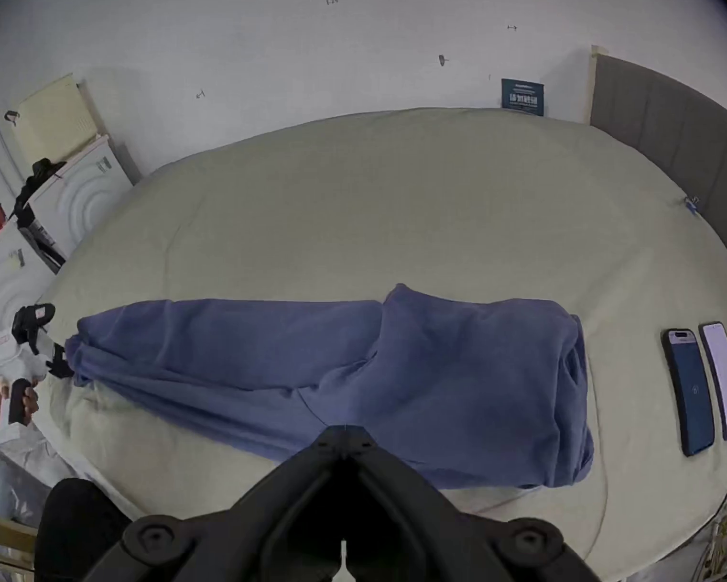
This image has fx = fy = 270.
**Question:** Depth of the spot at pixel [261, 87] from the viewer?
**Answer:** 834 millimetres

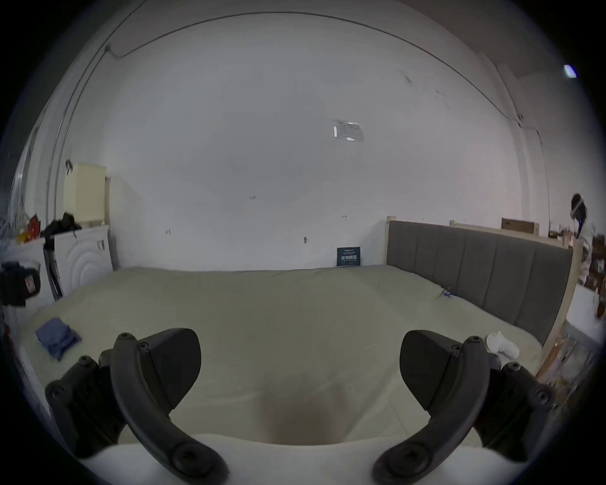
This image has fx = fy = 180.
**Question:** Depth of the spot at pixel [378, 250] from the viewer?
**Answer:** 1263 millimetres

